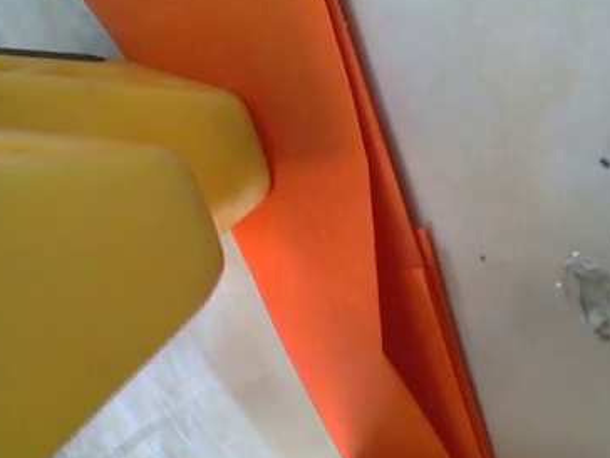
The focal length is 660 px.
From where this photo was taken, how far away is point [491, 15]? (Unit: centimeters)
5.9
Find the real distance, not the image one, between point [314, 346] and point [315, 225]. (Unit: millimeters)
19
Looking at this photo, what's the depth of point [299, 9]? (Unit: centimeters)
7.6
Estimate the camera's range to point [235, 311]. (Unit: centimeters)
11.9
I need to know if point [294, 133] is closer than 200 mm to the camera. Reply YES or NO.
YES
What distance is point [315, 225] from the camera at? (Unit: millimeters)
85
